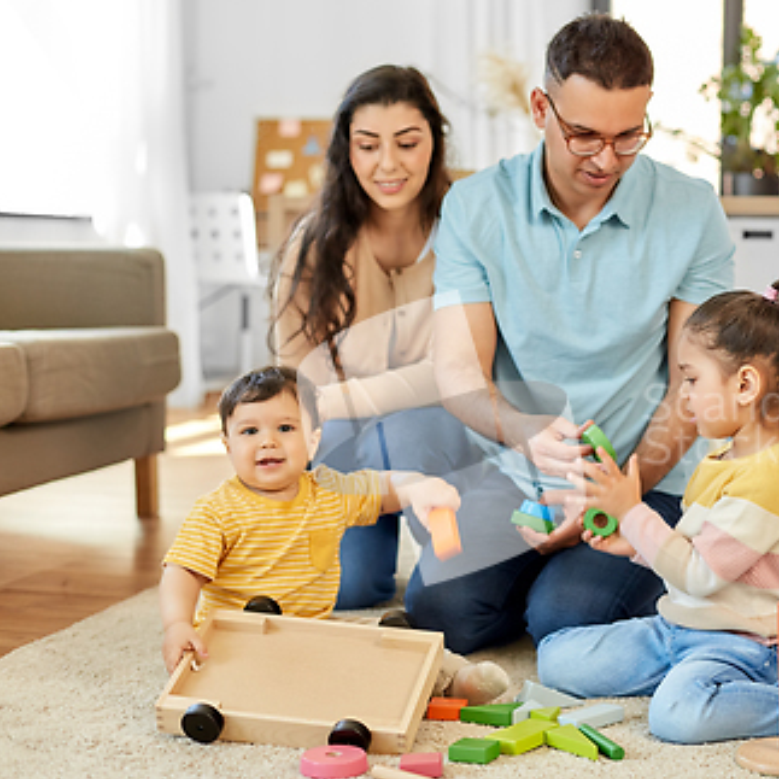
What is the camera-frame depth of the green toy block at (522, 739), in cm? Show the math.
Edge pixels: (499, 745), (558, 723)
Physical span across the line of sight ~ 7.2 cm
Span in pixels = sqrt((558 - 499)**2 + (745 - 723)**2) = 63 px
Focal length ~ 2750 px
Distance = focal length * physical span / span in pixels = 2750 * 7.2 / 63 = 314.3 cm
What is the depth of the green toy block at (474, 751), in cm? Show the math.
Edge pixels: (447, 750), (501, 751)
Physical span across the line of sight ~ 6.1 cm
Span in pixels = sqrt((501 - 447)**2 + (751 - 750)**2) = 54 px
Distance = focal length * physical span / span in pixels = 2750 * 6.1 / 54 = 310.6 cm
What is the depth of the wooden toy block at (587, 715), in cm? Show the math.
Edge pixels: (559, 723), (624, 710)
Physical span across the line of sight ~ 7.9 cm
Span in pixels = sqrt((624 - 559)**2 + (723 - 710)**2) = 66 px
Distance = focal length * physical span / span in pixels = 2750 * 7.9 / 66 = 329.2 cm
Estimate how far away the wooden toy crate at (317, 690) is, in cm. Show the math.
Edge pixels: (173, 670), (430, 695)
Physical span across the line of sight ~ 30.3 cm
Span in pixels = sqrt((430 - 173)**2 + (695 - 670)**2) = 258 px
Distance = focal length * physical span / span in pixels = 2750 * 30.3 / 258 = 323.0 cm
